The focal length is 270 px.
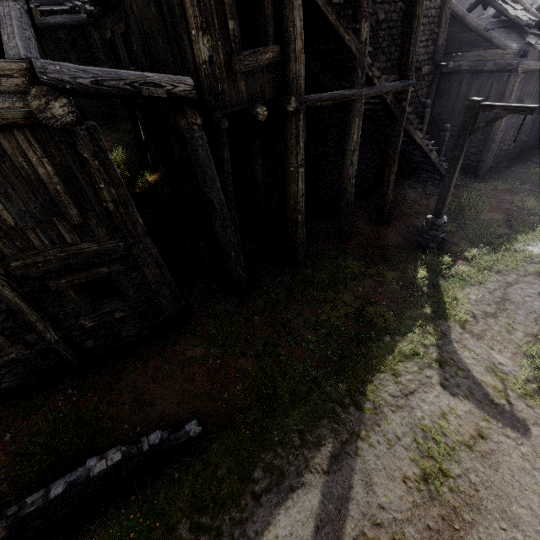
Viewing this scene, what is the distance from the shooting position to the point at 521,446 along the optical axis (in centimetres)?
485

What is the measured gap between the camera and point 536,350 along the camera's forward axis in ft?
21.1

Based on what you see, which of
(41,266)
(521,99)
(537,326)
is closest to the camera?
(41,266)

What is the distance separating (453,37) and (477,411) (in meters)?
17.8

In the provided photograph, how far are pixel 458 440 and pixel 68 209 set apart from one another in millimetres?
8378

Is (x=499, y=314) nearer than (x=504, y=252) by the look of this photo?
Yes

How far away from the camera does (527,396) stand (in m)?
5.52

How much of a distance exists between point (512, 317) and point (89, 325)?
1062cm

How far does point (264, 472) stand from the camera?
464 cm

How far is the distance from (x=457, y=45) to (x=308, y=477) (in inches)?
779

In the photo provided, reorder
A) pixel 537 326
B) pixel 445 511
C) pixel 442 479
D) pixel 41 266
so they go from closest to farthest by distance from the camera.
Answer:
pixel 445 511 → pixel 442 479 → pixel 41 266 → pixel 537 326

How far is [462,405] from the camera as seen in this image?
5484 millimetres

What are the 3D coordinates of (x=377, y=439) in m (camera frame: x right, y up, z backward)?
(2.00, -3.15, -5.03)

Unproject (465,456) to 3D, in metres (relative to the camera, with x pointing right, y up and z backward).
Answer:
(3.46, -3.30, -4.79)

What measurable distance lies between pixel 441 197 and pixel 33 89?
10.6 meters

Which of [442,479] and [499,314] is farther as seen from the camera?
[499,314]

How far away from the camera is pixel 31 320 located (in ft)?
18.1

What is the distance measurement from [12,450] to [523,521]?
8.83 meters

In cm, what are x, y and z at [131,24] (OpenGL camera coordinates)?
(-404, 716, -786)

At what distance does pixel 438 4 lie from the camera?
10.8 metres

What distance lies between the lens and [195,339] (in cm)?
721

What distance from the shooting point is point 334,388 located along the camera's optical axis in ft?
19.5

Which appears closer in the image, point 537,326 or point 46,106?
point 46,106
